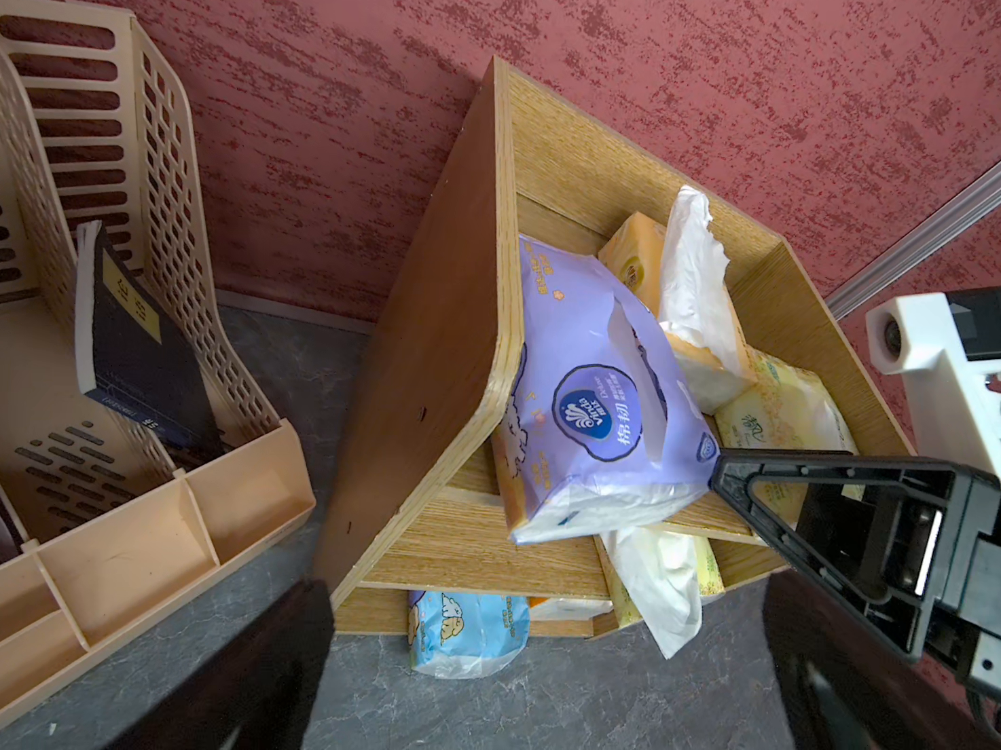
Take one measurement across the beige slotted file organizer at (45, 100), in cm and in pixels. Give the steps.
Actual size ≈ 42.5 cm
Opposite edges: (107, 7), (107, 655)
Size in the image = 655 - 7 = 648 px
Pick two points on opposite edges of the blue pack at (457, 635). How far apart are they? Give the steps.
Actual size ≈ 11.1 cm
Opposite edges: (408, 634), (527, 638)
Size in the image = √((527 - 408)² + (638 - 634)²) = 119 px
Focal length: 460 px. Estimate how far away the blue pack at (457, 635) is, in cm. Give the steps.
Depth = focal length · actual size / size in the image = 460 · 11.1 / 119 = 42.9 cm
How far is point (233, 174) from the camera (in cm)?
46.3
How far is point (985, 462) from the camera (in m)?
0.182
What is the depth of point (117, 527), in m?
0.327
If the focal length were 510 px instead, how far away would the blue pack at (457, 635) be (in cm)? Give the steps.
Depth = focal length · actual size / size in the image = 510 · 11.1 / 119 = 47.6 cm
